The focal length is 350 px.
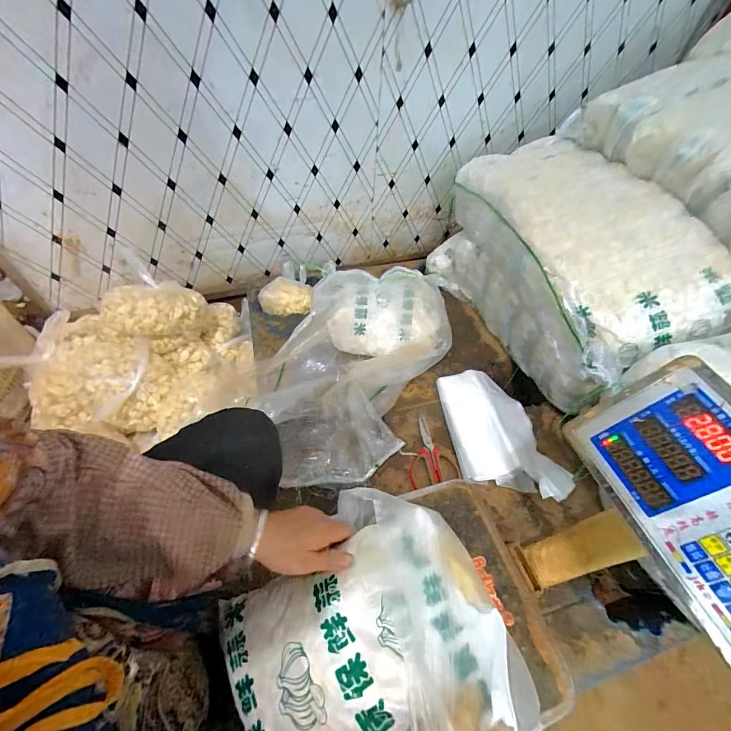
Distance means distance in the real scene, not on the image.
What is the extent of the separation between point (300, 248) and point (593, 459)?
3.139 feet

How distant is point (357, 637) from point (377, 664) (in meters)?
0.028

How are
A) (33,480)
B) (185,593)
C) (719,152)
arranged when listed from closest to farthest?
(33,480) → (185,593) → (719,152)

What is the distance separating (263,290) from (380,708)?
856 mm

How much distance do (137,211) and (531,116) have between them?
1066mm

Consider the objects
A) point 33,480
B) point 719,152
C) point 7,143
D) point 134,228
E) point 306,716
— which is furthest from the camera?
point 134,228

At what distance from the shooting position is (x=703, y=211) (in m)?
0.591

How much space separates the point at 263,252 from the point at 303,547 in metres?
0.903

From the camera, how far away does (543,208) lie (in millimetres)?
671

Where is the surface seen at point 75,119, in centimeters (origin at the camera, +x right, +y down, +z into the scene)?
(-57.4, -48.8, 71.0)

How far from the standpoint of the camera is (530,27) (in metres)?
0.794

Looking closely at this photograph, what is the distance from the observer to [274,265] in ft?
3.557

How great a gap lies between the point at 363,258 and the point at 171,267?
0.579 meters

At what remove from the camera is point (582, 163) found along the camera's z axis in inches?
28.17

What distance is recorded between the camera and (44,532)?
0.275 meters

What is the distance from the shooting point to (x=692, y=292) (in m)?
0.536

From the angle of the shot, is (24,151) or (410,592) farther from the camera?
(24,151)

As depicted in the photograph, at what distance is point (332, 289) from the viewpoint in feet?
2.727

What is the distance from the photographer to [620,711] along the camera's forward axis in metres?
0.586

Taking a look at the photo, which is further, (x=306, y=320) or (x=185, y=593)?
(x=306, y=320)

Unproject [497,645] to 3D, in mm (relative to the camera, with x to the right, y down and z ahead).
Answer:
(132, 280, 346)

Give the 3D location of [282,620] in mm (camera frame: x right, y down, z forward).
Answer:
(-86, 266, 364)

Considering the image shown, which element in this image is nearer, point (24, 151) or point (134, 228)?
point (24, 151)
